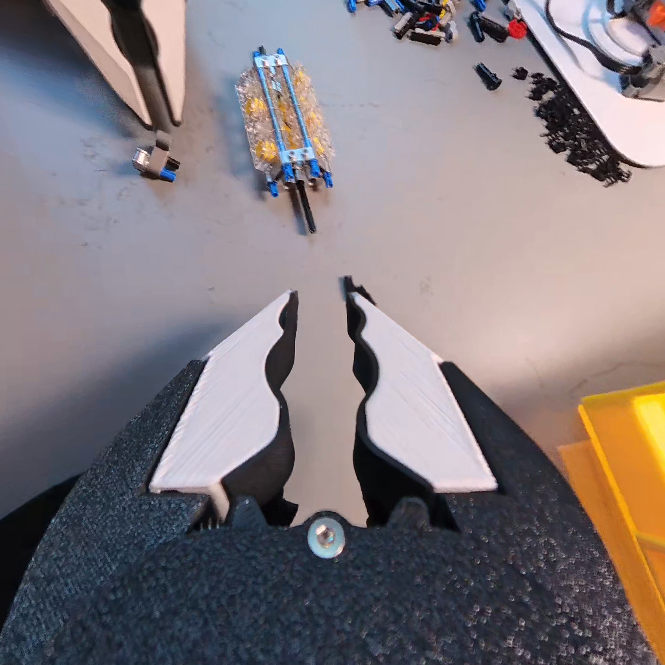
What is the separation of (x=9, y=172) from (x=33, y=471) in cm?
18.0

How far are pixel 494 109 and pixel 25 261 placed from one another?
1.083ft

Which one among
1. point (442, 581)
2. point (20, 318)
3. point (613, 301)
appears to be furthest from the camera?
point (613, 301)

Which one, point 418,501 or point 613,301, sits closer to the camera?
point 418,501

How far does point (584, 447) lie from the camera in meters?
0.187

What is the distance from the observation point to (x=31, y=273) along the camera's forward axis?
182 millimetres

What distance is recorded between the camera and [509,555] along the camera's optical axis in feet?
0.177

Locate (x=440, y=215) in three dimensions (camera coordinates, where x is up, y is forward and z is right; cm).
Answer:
(7.9, 21.8, 7.3)

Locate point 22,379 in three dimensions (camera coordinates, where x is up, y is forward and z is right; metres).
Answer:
(-0.025, 0.168, -0.164)

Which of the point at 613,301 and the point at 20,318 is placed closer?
the point at 20,318

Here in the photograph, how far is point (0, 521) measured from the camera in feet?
0.483

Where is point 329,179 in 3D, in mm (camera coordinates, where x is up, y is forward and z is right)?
(97, 203, -2)

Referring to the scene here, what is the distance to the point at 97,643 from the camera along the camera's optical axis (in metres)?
0.041

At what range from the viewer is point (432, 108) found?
23.9 cm

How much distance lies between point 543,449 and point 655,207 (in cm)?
19.8

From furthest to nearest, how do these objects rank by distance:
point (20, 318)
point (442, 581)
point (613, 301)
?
point (613, 301)
point (20, 318)
point (442, 581)

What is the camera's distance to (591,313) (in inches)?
8.27

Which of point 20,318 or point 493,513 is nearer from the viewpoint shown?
point 493,513

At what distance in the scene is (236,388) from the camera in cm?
8.6

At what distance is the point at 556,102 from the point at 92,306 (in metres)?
0.354

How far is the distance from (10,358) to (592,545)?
0.807 feet

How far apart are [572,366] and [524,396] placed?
0.038 meters

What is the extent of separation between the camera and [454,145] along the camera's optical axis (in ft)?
0.763
